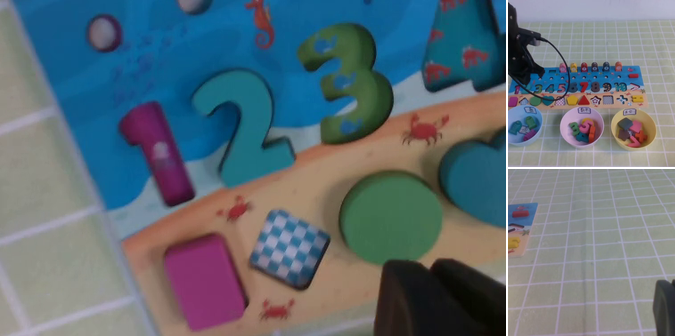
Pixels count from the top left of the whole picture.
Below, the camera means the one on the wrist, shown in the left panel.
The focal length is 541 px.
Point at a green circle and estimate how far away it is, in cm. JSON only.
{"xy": [390, 217], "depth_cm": 19.2}
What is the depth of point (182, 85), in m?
0.190
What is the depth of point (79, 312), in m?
0.222
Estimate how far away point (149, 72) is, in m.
0.190
